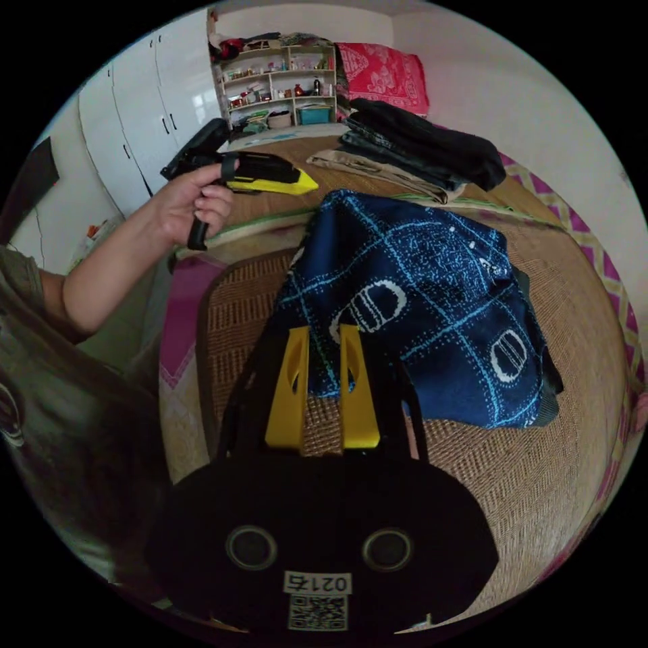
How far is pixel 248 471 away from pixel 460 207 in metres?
0.632

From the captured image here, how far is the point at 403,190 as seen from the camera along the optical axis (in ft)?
1.250

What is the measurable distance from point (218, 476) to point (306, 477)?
0.027 m

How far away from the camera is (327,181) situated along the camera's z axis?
0.412 meters

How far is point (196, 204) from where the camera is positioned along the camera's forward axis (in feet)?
0.557

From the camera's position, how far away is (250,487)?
0.132 feet

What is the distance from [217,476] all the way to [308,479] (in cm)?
2.8

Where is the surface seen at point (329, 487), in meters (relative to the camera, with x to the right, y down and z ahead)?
(0.001, 0.043, 0.042)

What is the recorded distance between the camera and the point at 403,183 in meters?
0.381

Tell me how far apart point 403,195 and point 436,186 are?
100mm

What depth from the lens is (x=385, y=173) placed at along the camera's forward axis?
394 mm

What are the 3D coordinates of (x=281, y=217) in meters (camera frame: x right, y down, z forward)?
(-0.089, -0.219, 0.330)

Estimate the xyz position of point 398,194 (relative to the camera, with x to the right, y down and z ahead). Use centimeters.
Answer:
(17.0, -31.9, 37.0)

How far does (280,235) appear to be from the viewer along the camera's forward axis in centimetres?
32.5

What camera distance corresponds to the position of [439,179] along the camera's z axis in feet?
1.091

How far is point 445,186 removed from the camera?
34.0 cm
